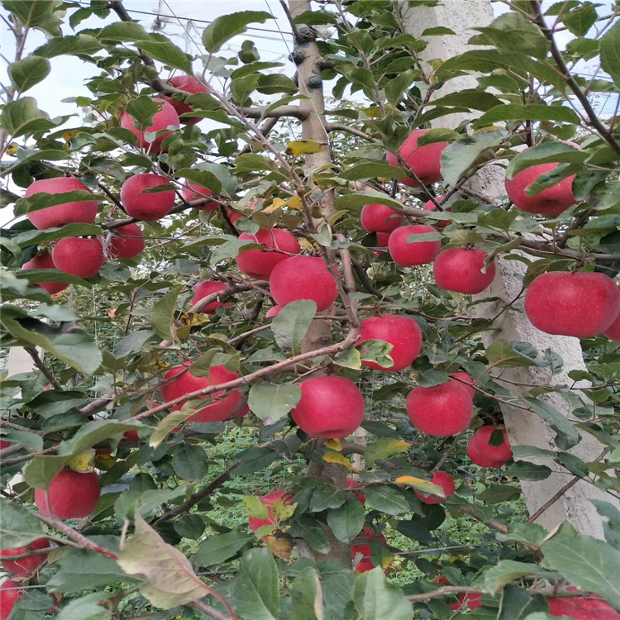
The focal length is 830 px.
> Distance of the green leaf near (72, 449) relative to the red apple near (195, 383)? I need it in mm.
Somewhere around 268 millimeters.
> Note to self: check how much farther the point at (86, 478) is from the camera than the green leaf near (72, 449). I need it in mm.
Roughly 259 millimeters farther from the camera.
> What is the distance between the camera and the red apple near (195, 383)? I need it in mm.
Estimated at 967 millimeters.
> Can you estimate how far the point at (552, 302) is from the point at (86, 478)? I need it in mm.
About 579 millimeters, straight-line.
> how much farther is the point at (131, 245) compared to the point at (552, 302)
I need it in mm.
249 millimeters behind.
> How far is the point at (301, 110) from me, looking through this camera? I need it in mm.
That's 1204 millimeters.
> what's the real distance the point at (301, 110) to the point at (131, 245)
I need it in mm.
approx 316 millimeters
